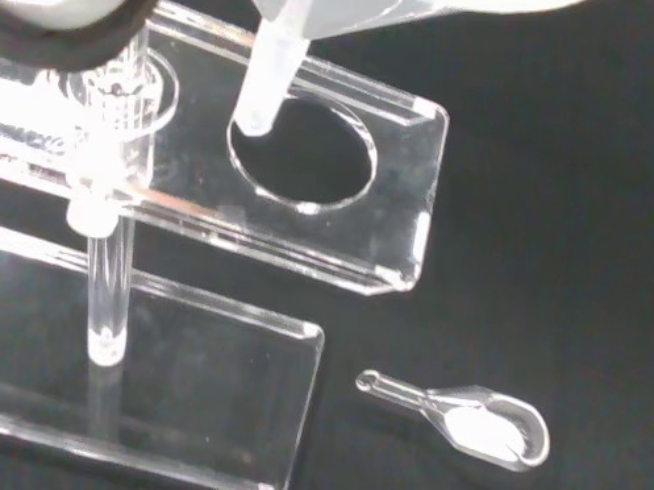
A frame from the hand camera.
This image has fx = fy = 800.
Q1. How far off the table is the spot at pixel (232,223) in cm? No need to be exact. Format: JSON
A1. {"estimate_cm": 18}

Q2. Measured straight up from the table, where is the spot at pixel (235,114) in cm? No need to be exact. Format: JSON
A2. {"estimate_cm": 19}

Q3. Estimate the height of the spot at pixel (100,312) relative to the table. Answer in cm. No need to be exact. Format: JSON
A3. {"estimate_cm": 5}

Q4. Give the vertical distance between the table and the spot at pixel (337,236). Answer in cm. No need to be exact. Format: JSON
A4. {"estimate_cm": 18}

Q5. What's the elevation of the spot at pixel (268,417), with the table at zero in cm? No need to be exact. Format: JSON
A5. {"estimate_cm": 0}

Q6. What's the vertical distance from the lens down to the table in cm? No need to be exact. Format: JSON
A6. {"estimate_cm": 37}

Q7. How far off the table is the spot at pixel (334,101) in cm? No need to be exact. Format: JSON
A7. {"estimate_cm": 19}

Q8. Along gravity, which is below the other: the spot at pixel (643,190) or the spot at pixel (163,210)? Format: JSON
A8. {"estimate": "spot at pixel (643,190)"}

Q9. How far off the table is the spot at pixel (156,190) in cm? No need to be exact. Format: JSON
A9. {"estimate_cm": 18}

